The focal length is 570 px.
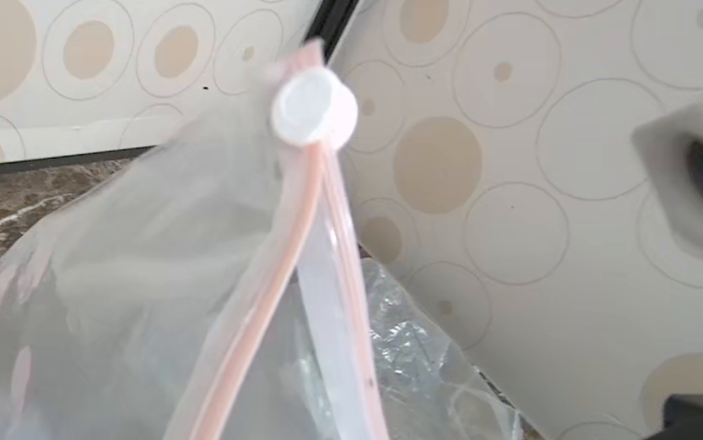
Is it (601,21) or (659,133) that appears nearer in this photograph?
(659,133)

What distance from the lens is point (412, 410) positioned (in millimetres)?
556

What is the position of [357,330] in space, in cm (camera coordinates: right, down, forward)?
(0.0, 2.0, 11.6)

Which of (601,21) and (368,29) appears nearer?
(601,21)

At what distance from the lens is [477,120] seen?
71.0cm

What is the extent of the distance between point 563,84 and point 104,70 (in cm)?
45.4

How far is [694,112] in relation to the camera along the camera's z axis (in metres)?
0.149

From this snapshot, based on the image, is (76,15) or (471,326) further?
(471,326)

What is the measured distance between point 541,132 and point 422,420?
0.303 meters

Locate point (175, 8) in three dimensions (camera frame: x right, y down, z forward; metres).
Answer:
(-0.185, -0.209, 0.600)

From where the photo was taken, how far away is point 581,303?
67.4 cm

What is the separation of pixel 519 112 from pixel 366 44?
200 millimetres

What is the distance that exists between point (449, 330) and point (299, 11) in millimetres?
410

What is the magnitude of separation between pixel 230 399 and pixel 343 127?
4.8 cm

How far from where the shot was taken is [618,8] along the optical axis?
24.94 inches

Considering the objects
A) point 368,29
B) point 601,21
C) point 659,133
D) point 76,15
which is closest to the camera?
point 659,133

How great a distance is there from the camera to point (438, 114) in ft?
2.409

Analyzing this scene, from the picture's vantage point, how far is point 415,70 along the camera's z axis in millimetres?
743

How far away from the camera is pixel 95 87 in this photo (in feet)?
1.896

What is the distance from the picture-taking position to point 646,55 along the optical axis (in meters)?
0.625

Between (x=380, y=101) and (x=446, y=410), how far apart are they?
36.5 cm

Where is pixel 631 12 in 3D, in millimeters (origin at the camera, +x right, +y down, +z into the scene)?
(225, -164, 628)

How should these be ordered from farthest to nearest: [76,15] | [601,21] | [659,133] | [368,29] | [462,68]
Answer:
[368,29], [462,68], [601,21], [76,15], [659,133]
